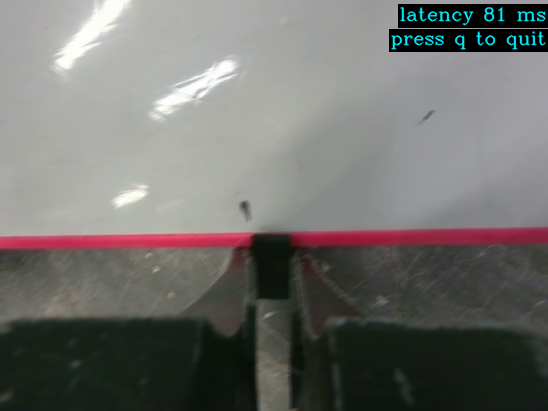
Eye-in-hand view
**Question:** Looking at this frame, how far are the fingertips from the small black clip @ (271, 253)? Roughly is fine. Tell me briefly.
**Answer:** roughly 2 cm

